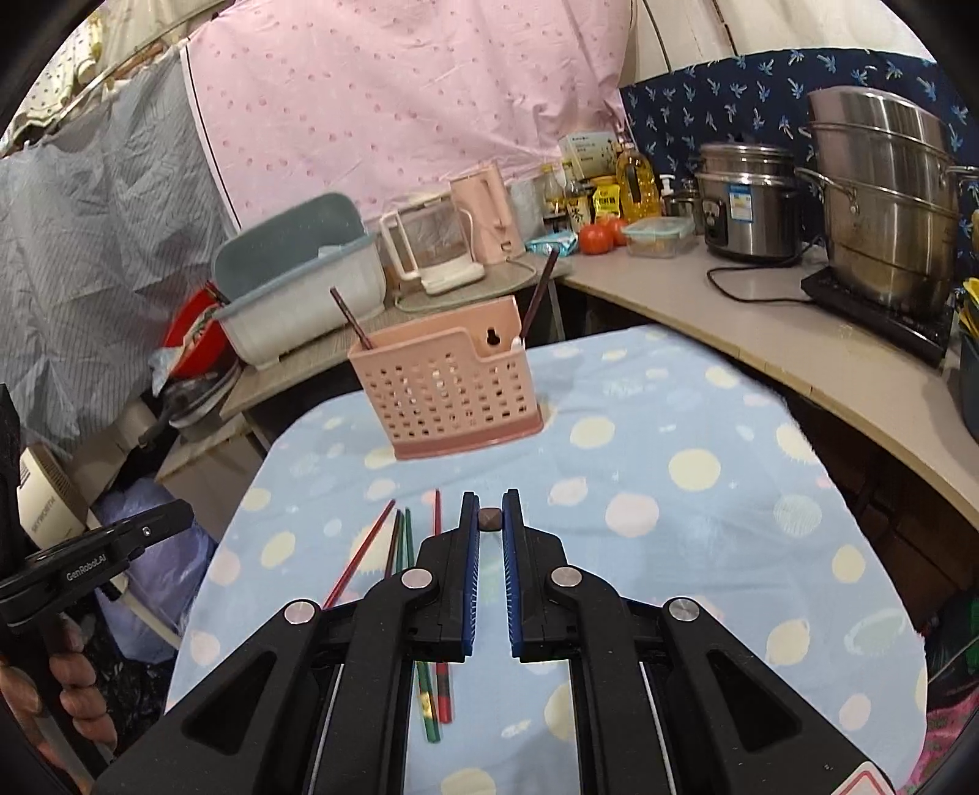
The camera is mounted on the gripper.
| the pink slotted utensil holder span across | 17.9cm |
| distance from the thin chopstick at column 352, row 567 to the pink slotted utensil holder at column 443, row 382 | 21.2cm |
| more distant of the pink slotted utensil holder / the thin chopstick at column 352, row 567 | The pink slotted utensil holder |
